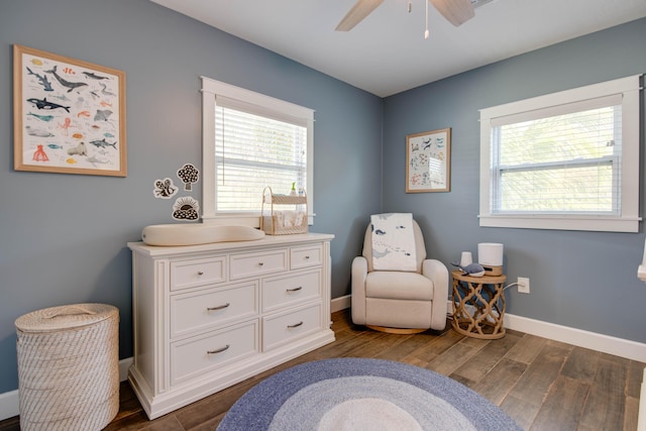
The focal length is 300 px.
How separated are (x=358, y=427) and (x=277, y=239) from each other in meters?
1.21

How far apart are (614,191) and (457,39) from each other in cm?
167

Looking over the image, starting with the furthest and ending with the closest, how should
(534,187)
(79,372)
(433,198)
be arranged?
(433,198)
(534,187)
(79,372)

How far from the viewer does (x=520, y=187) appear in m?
2.75

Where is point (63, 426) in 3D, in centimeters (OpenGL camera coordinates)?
(-123, -100, -143)

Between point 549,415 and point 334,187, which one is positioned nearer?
point 549,415

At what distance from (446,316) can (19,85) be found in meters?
3.43

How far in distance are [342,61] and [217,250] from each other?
2097 mm

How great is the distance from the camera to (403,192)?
11.7 feet

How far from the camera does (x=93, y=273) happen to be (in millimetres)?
1837

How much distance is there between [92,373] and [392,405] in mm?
1531

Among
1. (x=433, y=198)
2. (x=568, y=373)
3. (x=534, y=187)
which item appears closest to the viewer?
(x=568, y=373)

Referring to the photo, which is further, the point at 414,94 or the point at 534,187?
the point at 414,94

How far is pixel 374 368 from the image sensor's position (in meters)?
2.02

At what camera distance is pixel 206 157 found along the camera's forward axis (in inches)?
88.8

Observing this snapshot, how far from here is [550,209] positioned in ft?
8.50

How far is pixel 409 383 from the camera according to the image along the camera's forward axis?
185 centimetres

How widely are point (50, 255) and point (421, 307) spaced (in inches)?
102

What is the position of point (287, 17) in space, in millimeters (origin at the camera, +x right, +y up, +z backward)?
(-257, 1419, -2174)

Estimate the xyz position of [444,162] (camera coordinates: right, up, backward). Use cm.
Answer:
(128, 56, -319)

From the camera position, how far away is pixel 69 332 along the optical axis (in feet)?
4.66

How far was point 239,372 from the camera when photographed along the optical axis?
1.91 metres

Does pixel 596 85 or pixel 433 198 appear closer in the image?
pixel 596 85
